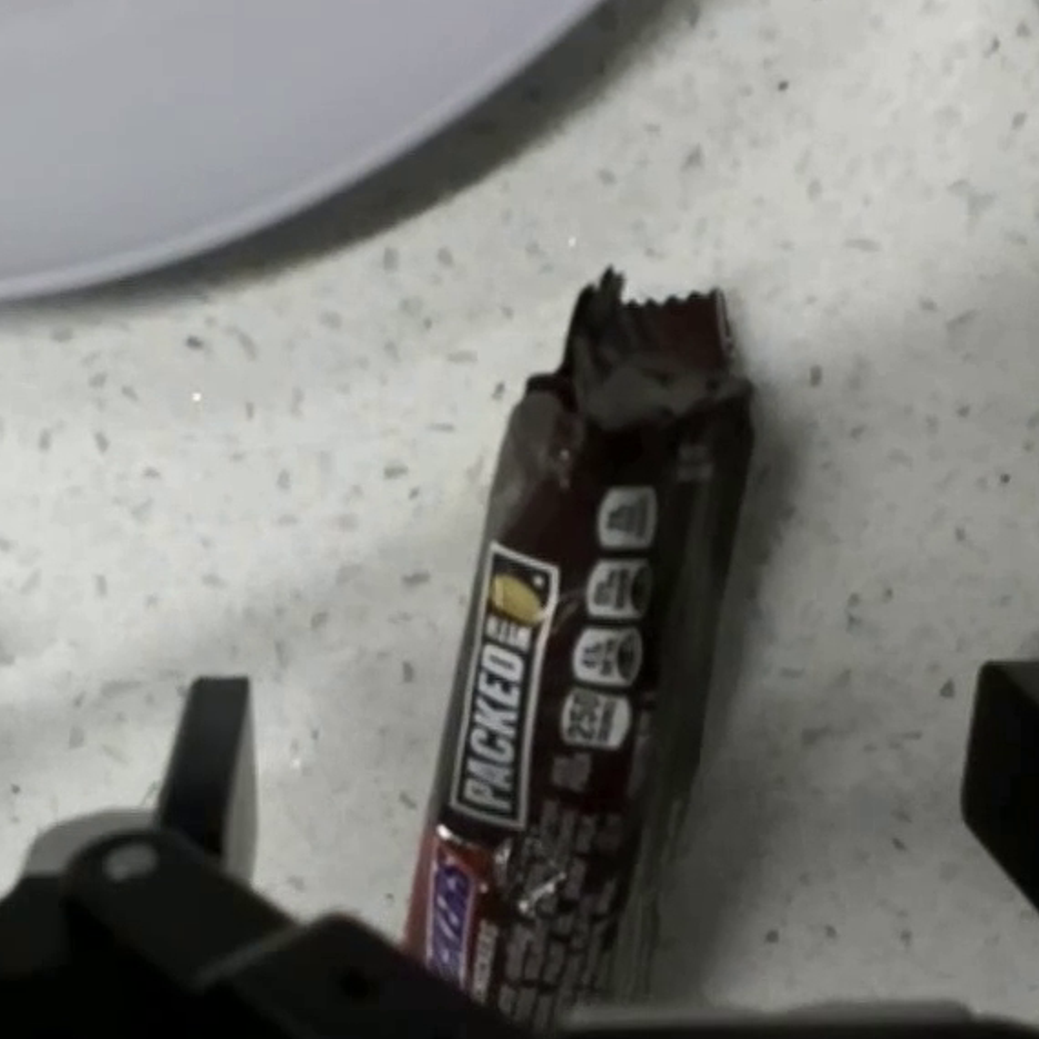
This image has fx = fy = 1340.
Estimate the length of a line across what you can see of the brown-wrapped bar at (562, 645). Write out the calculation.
Real span: about 3.1 cm
Edge pixels: (467, 627), (710, 675)
Span in pixels = sqrt((710 - 467)^2 + (675 - 627)^2) = 248 px
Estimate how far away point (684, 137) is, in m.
0.17
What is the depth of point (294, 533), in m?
0.18
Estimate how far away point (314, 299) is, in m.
0.18
